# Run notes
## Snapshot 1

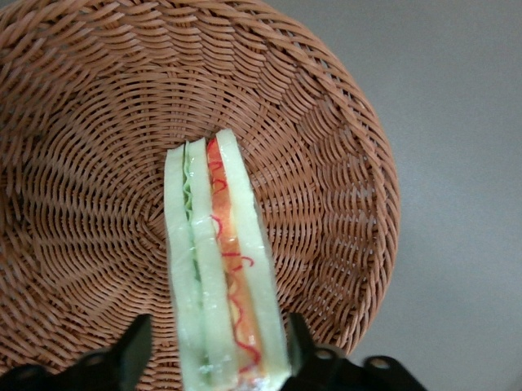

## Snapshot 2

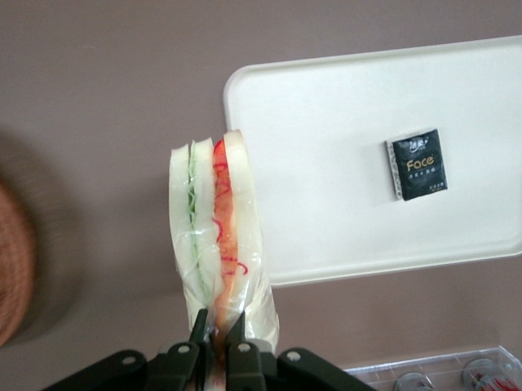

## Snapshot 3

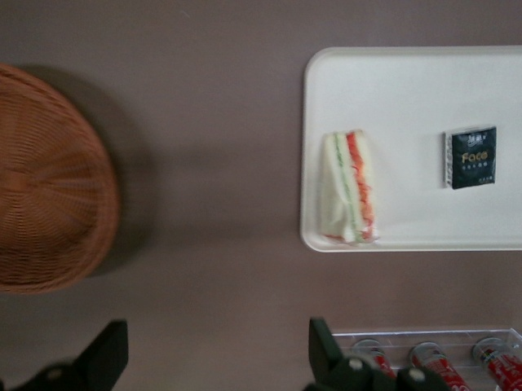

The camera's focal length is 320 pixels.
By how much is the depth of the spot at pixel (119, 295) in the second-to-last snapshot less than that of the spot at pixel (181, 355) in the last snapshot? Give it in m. 0.110
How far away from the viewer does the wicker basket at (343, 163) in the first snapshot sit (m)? 0.211
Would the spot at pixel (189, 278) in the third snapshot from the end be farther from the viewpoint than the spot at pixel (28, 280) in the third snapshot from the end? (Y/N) N
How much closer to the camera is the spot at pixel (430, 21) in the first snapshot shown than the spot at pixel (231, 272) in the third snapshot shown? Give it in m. 0.244
